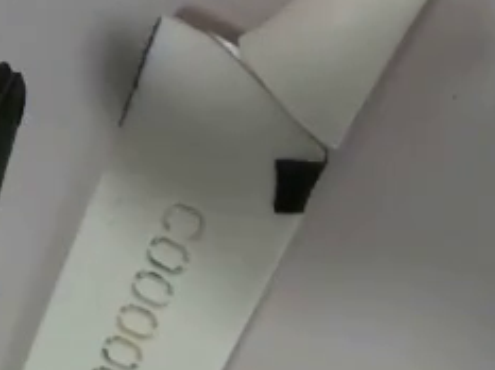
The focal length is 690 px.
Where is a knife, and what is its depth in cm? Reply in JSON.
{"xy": [243, 109], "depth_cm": 14.3}
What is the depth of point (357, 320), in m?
0.164
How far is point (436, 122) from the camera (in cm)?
14.9
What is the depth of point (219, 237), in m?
0.152
